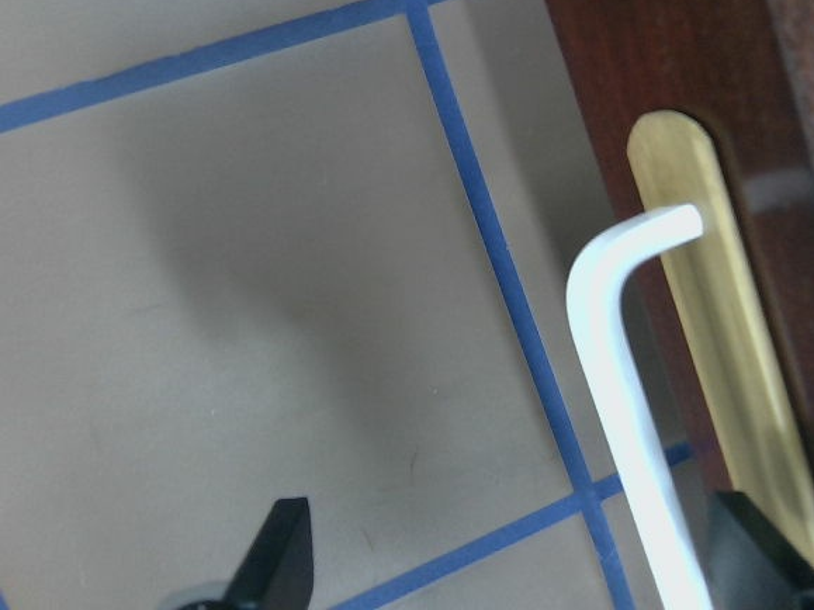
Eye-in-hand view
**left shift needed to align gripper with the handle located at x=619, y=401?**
No.

